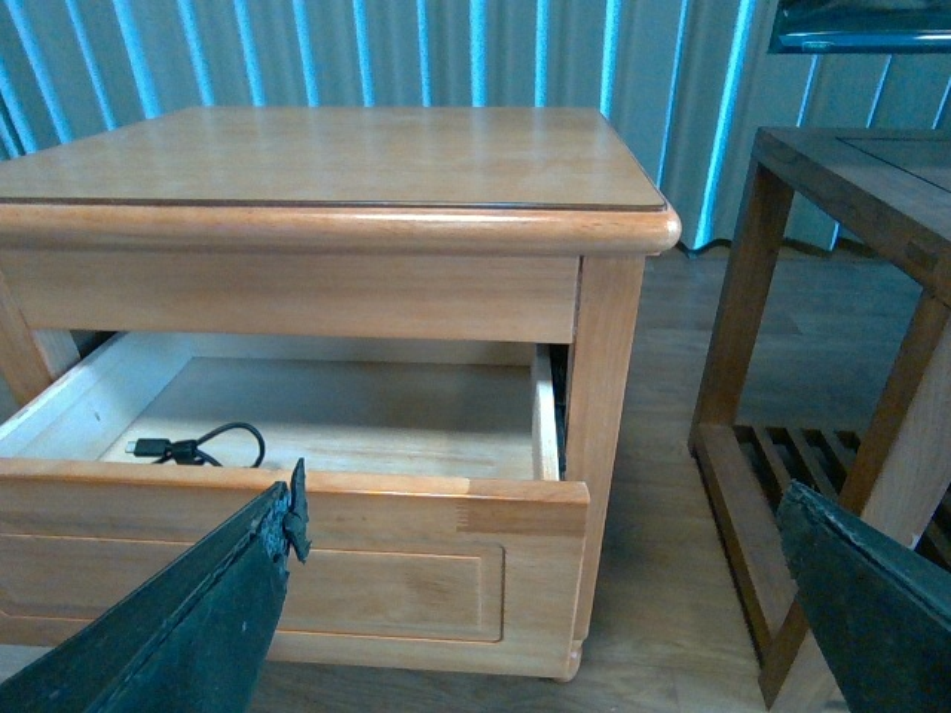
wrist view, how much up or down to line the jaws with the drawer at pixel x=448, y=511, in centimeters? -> down by 12.8
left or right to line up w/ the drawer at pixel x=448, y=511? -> left
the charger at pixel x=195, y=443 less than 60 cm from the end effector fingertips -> yes
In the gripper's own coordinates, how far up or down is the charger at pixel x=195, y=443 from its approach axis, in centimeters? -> down by 20.3
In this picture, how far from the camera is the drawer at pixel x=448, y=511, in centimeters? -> 27.6
